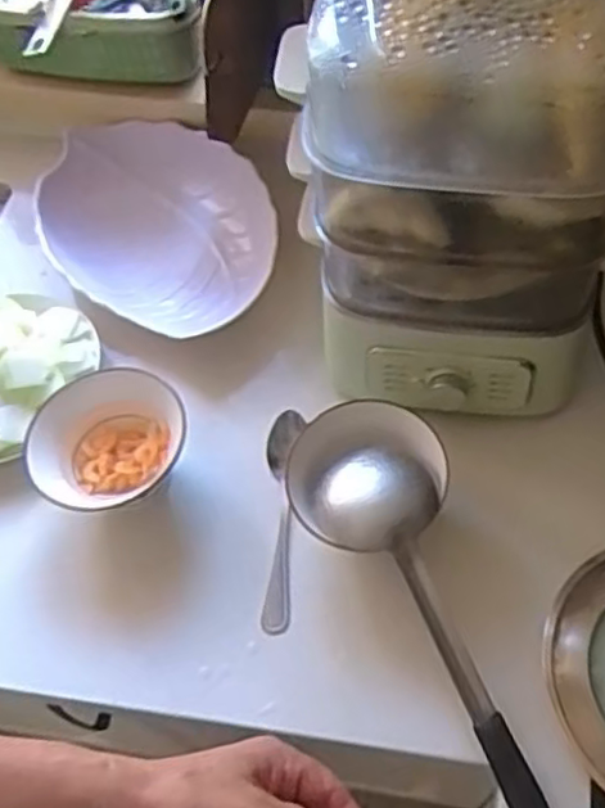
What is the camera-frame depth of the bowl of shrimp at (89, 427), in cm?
66.2
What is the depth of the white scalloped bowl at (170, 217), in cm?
78.8
